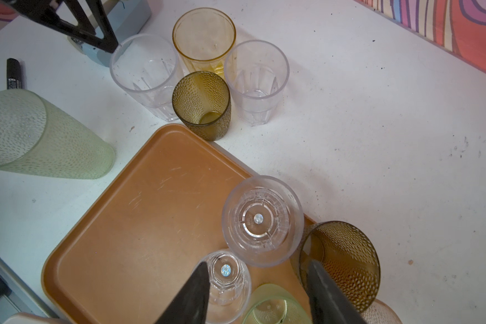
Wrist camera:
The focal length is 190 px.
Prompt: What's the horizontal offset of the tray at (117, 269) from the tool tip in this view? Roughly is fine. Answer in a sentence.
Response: For the fingers to line up with the tray at (117, 269), the hand should shift 7in left.

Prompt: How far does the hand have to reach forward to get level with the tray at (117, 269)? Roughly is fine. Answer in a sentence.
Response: Moving straight along its axis, the tool tip reaches the level of the tray at (117, 269) after 4in.

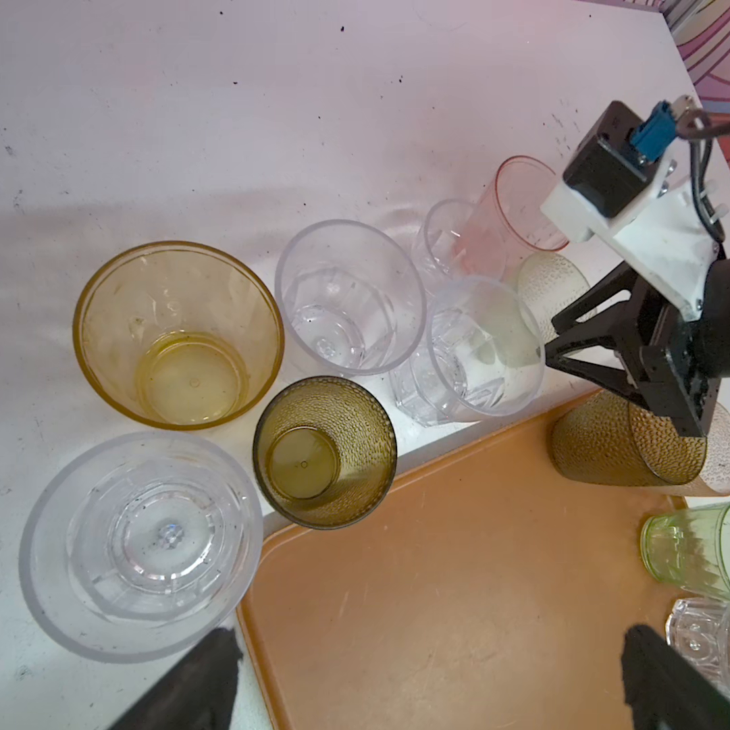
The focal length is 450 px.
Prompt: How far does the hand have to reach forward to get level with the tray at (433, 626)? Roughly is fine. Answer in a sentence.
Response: Moving straight along its axis, the tool tip reaches the level of the tray at (433, 626) after 6in.

